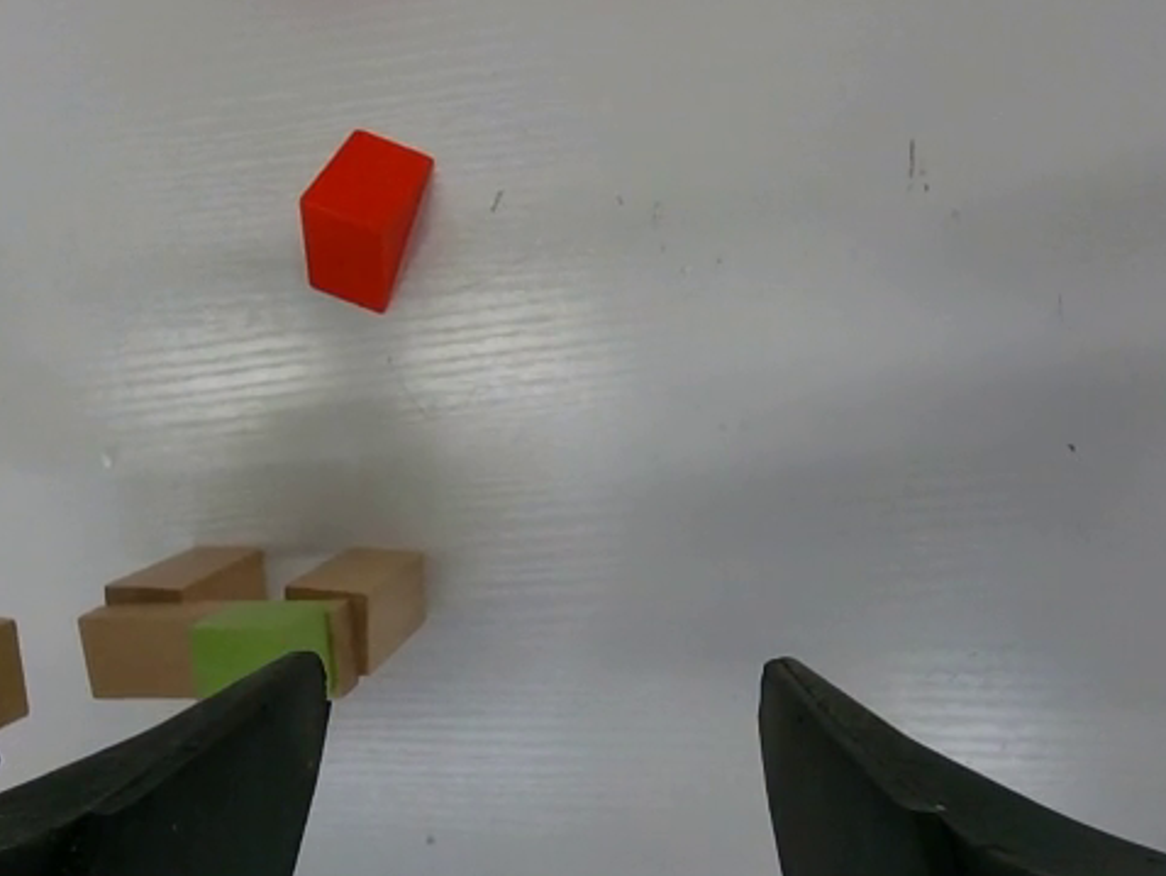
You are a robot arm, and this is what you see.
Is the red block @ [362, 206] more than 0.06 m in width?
No
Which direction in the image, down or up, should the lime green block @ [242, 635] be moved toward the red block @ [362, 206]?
Up
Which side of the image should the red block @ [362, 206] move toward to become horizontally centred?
Right
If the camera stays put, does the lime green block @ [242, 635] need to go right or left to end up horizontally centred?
Right
